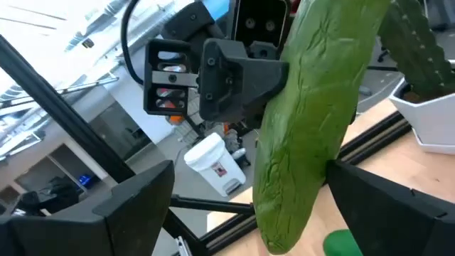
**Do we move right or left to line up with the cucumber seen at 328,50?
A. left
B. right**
B.

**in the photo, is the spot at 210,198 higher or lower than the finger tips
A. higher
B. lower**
B.

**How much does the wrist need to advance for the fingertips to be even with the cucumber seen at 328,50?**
0.6 cm.

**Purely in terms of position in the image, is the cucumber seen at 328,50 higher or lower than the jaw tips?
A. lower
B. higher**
B.

